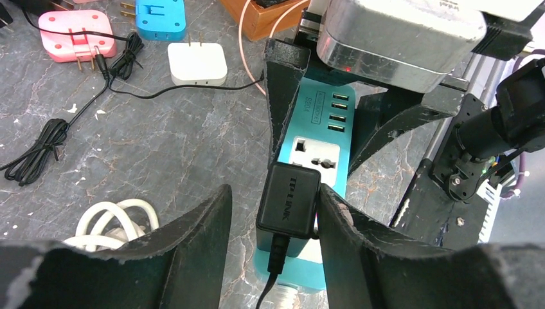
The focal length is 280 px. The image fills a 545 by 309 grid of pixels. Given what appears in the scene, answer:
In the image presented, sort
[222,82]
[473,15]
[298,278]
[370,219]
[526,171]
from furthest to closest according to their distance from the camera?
[526,171] > [222,82] > [298,278] > [370,219] > [473,15]

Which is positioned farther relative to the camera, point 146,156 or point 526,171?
point 526,171

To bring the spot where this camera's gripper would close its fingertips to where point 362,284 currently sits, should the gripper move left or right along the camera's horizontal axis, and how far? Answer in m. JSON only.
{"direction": "right", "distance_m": 0.023}

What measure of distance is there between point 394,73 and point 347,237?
0.173 feet

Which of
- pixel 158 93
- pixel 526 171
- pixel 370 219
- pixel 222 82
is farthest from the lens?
pixel 526 171

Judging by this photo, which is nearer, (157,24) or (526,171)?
(157,24)

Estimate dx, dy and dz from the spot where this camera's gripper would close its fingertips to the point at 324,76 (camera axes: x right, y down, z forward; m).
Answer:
(0.037, -0.076, 0.054)

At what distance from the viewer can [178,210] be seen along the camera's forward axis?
276 mm

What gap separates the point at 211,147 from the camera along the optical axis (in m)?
0.309

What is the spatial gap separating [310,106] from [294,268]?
121 millimetres

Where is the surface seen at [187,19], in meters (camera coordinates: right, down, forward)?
(-0.117, -0.178, 0.362)

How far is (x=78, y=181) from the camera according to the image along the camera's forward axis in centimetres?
25.9

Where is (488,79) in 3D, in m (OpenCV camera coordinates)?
(0.396, -0.142, 0.515)

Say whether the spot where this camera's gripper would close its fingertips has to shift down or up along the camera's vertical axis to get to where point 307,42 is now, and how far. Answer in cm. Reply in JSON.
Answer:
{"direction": "up", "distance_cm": 7.6}

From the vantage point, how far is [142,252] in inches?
2.57

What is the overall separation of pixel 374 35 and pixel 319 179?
0.073m

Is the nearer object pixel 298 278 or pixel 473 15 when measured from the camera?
pixel 473 15

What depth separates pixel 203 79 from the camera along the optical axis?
320 mm

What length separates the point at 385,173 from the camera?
1.204 ft

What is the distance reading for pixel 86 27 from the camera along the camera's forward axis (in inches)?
11.76

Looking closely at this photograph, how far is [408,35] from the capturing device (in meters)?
0.075

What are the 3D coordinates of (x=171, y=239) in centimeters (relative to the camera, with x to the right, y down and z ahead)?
(-3.0, 2.4, 7.8)

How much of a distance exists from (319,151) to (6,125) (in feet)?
0.953

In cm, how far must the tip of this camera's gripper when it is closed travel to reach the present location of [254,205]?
15.7

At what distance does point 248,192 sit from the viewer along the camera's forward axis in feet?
0.995

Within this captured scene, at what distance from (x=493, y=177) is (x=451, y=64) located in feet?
1.468
